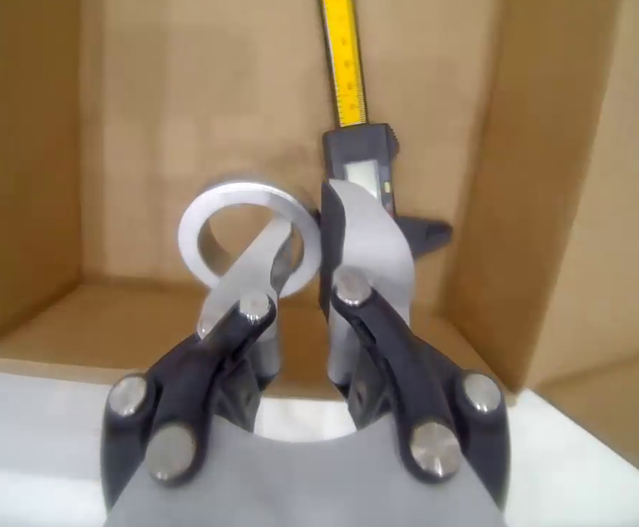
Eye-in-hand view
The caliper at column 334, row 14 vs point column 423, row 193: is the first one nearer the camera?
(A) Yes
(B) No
(A) Yes
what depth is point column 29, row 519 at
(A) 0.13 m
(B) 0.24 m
(B) 0.24 m
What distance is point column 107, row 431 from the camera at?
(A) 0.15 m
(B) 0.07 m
(B) 0.07 m
